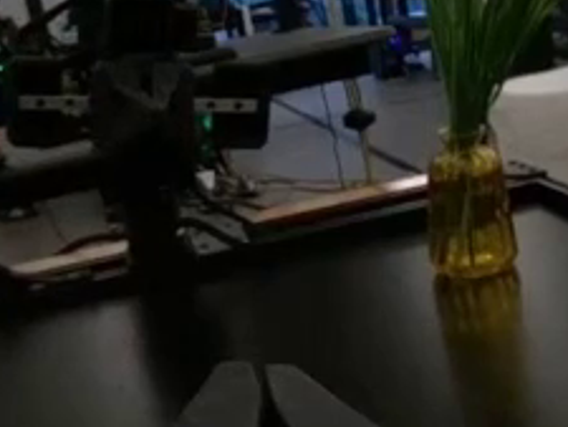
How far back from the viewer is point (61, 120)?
1.930 ft

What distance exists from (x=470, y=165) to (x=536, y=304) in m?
0.116

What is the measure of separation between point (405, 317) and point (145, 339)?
0.199m

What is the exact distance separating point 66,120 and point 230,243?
0.784 feet

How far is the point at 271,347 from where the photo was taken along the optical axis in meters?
0.587

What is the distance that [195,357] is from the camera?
59.1 cm

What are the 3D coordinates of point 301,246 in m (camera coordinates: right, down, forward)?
(0.014, 0.032, 0.783)

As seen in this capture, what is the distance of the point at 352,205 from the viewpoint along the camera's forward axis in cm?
85.7

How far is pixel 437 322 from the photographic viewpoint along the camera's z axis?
0.590 meters

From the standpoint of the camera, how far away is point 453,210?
65.0 centimetres

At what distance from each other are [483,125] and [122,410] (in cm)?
34.8

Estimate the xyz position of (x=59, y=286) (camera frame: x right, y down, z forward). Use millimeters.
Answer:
(-211, 69, 748)

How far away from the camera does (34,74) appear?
57.5cm

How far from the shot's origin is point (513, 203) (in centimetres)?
81.3

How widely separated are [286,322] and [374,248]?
0.525ft

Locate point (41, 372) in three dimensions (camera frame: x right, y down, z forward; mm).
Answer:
(-184, 120, 598)

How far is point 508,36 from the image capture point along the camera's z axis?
2.041ft

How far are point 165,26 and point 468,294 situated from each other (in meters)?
0.298

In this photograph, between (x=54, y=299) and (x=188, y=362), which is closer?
(x=188, y=362)
